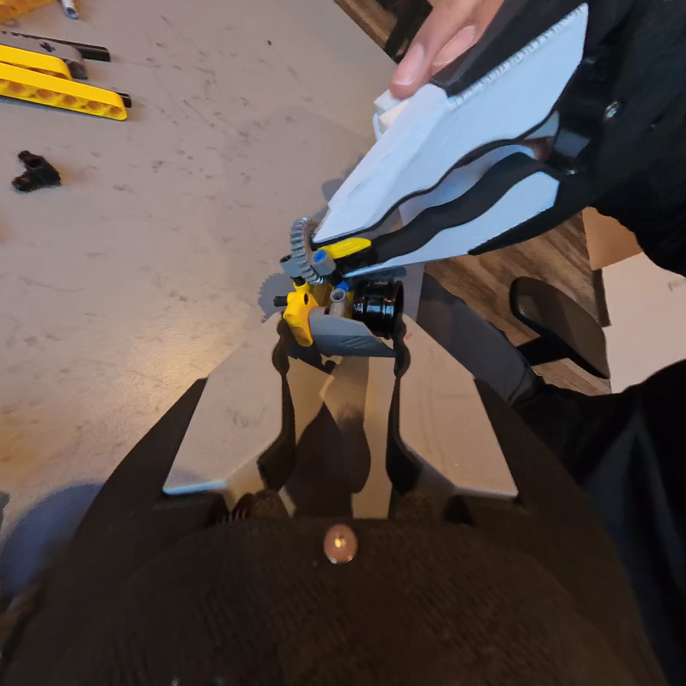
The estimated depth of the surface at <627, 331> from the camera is 200.3 cm.
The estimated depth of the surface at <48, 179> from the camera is 11.6 cm.
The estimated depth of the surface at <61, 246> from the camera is 11.5 cm.
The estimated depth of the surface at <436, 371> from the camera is 9.4 cm.
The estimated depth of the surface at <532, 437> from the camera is 7.3 cm.
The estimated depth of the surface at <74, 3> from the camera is 14.2 cm.
